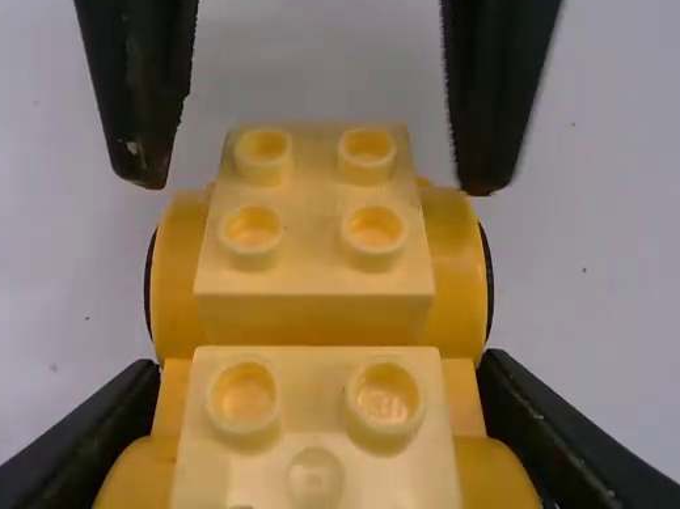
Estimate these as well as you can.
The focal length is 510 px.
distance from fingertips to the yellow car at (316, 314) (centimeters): 2.8
